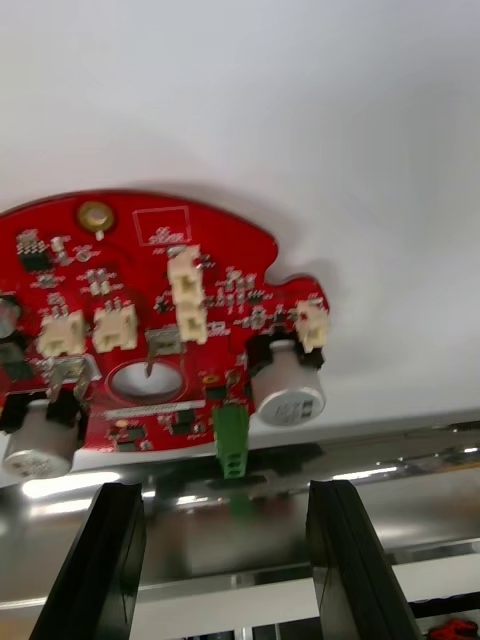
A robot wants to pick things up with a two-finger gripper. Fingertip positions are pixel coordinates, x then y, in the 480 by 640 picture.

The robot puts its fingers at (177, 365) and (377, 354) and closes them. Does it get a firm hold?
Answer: Yes

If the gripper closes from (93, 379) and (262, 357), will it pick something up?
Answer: No

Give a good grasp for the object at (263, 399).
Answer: [[199, 370], [362, 348]]

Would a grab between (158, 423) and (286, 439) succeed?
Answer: Yes

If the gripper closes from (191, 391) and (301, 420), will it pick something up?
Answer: No

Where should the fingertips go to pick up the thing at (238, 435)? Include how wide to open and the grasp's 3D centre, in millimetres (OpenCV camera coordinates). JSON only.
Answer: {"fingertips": [[172, 427], [279, 430]], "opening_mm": 33, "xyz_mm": [-1, 35, 116]}

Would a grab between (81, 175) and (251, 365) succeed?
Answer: No

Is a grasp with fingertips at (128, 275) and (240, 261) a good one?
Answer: Yes

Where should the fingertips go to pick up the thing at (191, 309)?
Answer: [[123, 290], [248, 295]]

